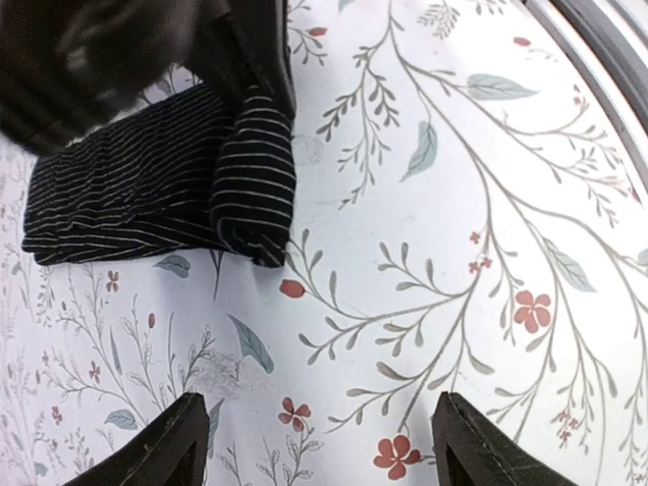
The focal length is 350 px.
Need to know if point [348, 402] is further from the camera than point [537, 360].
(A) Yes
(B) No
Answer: A
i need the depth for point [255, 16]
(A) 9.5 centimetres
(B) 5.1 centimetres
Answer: A
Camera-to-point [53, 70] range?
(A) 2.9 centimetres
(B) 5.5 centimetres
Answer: A
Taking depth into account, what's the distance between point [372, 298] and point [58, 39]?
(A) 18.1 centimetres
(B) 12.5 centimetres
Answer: B
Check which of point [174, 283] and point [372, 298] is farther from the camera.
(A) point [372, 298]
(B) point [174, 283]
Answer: B
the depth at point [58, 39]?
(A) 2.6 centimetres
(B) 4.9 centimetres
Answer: A
